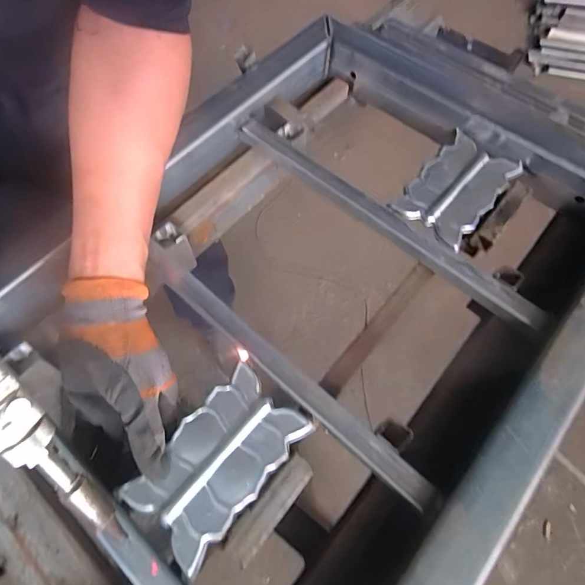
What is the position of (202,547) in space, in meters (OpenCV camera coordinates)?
(-0.064, 0.180, 0.303)

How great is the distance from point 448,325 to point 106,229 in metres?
0.94

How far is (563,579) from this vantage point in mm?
1084

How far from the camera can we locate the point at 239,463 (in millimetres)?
325

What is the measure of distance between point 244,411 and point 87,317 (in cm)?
14.1

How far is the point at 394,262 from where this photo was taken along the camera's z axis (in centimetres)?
132.6

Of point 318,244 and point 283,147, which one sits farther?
point 318,244

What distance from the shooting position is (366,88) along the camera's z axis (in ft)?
1.72

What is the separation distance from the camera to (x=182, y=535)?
304 millimetres

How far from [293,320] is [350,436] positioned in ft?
3.27

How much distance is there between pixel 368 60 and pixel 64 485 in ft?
1.68

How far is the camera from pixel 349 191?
0.43 meters

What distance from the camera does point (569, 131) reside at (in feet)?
1.57

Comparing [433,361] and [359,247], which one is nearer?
[433,361]

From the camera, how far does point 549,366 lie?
331mm

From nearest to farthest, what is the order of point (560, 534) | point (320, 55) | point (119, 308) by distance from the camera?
point (119, 308), point (320, 55), point (560, 534)

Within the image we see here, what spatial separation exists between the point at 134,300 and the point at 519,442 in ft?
0.99

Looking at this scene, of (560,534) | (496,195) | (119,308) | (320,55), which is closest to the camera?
(119,308)

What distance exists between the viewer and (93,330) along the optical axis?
305 mm

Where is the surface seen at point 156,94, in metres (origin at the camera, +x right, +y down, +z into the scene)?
(-0.108, -0.156, 0.319)

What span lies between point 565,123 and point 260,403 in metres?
0.45

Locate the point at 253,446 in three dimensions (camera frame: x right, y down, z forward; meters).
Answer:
(-0.031, 0.118, 0.330)
